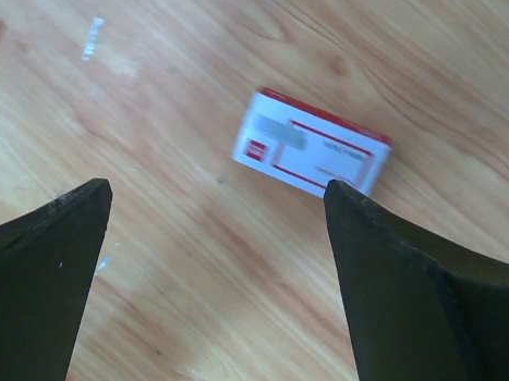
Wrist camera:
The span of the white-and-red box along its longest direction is 70 millimetres.
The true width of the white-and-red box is 41 millimetres.
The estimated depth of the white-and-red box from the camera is 209 millimetres.
